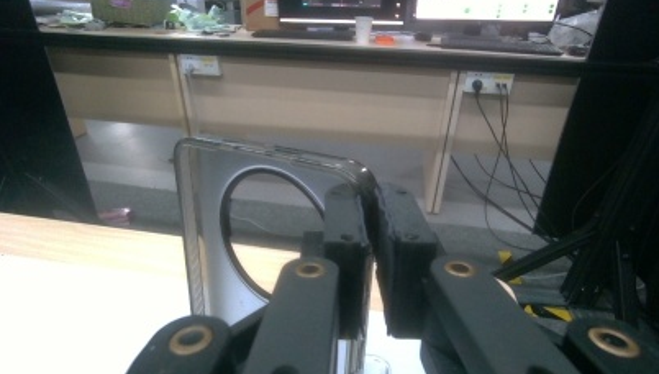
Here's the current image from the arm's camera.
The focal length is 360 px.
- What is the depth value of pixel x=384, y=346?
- Around 32.1 cm.
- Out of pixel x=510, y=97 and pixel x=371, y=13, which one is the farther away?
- Probably pixel x=371, y=13.
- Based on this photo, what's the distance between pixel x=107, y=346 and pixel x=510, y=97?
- Best guess: 149.2 cm.
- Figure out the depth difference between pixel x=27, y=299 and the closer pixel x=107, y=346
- Estimated 4.8 cm.
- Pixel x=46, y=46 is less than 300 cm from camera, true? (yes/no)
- yes
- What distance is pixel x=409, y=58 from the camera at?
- 100.2 cm from the camera.
